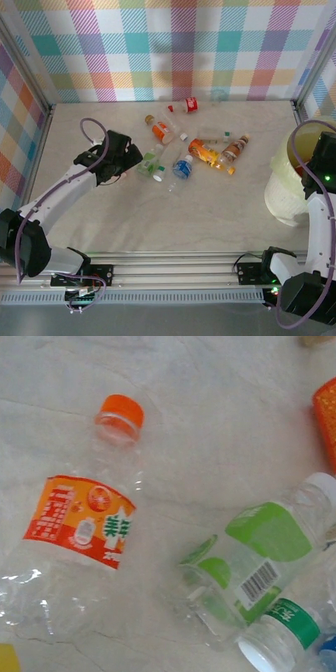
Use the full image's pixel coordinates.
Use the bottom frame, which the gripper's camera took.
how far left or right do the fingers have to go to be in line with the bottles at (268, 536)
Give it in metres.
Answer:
About 0.058 m right, I think.
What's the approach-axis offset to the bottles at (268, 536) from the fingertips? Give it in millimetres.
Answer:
Around 126 mm to go.
